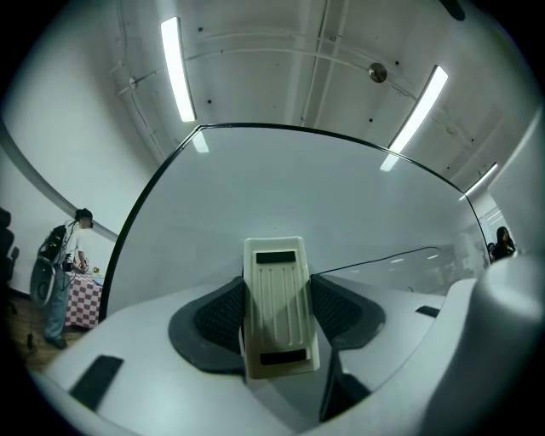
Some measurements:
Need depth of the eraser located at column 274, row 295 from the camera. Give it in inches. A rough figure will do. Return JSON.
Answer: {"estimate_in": 3}
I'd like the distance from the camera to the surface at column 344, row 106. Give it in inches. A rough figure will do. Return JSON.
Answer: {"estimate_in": 58}
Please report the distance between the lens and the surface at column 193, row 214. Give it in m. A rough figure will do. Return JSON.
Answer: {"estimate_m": 0.15}
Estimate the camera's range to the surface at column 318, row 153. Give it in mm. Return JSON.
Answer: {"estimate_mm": 229}
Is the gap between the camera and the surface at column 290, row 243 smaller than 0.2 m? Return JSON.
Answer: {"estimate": true}
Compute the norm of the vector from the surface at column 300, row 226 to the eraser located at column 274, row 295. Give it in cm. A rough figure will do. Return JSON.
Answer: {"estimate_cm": 8}
